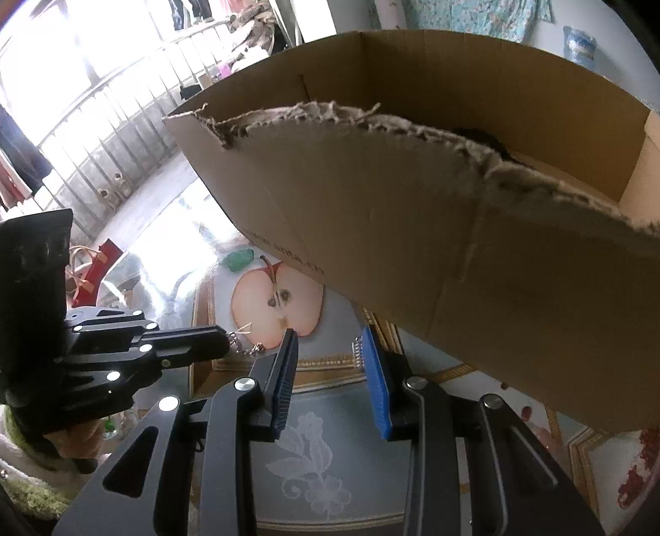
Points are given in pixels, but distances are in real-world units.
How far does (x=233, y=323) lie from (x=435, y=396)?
154 mm

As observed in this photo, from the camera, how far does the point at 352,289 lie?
0.14 metres

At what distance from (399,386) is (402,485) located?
8.0 cm

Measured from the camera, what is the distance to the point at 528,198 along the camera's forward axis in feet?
0.11

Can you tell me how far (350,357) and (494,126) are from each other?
237 millimetres

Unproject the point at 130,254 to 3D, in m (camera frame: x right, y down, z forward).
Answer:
(-0.274, -0.020, 0.278)

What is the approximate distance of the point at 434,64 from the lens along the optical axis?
16.8 centimetres

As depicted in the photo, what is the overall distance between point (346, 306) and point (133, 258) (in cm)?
29.1

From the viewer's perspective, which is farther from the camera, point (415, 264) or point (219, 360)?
point (219, 360)

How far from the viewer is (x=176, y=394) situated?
153 millimetres

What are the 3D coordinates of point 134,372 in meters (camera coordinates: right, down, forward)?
(-0.105, 0.056, 0.101)

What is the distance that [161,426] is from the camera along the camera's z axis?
0.204 feet

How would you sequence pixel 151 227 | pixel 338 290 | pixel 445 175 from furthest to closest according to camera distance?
1. pixel 151 227
2. pixel 338 290
3. pixel 445 175

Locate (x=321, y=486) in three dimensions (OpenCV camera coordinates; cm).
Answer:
(-0.5, 12.3, 10.7)

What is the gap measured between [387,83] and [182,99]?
2.45 meters

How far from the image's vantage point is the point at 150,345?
124mm

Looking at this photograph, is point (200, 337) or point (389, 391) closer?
point (389, 391)

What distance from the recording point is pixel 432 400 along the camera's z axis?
0.07 metres

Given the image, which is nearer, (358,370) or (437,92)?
(358,370)

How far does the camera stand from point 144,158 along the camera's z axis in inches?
67.07

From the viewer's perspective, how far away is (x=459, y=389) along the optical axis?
120 mm

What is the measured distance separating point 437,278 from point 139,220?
186.1 centimetres

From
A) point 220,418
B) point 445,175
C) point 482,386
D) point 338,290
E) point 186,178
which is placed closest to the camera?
point 445,175
